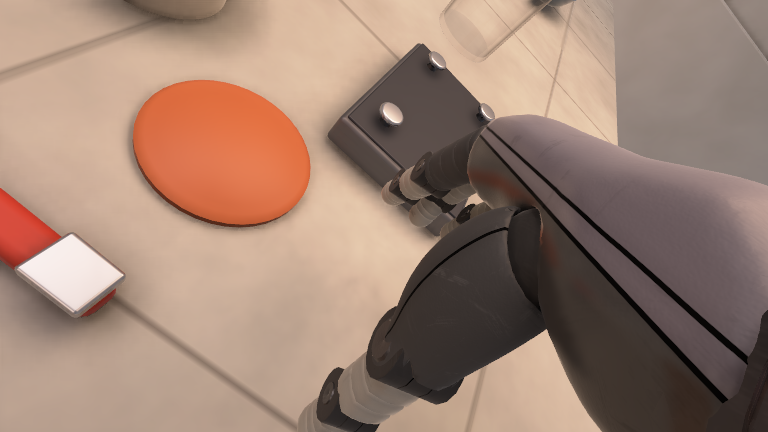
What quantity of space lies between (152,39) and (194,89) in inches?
1.95

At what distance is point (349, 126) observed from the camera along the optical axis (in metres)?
0.28

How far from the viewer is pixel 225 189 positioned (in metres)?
0.23

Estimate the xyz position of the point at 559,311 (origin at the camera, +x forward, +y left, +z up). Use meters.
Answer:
(0.061, -0.029, -0.016)

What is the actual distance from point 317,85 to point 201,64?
0.305 feet

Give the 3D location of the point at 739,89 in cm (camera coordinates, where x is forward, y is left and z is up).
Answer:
(163.4, -157.8, 56.2)

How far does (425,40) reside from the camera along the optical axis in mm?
465

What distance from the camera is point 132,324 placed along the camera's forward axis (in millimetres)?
179

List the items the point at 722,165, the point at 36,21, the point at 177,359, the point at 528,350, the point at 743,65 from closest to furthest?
the point at 177,359, the point at 36,21, the point at 528,350, the point at 743,65, the point at 722,165

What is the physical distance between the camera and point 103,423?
0.523 feet

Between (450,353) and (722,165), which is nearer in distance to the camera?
(450,353)

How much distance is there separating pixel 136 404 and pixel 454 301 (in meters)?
0.17

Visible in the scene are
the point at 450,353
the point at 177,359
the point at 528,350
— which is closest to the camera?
the point at 450,353

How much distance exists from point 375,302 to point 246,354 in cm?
9.3

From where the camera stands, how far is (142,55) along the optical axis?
0.24 meters

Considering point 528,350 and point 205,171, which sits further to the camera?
point 528,350

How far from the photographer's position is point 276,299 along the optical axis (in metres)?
0.22

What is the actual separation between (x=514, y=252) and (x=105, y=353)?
0.19 m

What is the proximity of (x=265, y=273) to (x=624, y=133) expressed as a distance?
2.23 m

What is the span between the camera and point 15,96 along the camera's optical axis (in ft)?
0.63

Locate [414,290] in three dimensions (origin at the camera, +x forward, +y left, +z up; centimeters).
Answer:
(8.9, -0.7, -1.8)

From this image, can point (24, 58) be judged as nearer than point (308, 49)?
Yes

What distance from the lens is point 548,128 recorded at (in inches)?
3.78
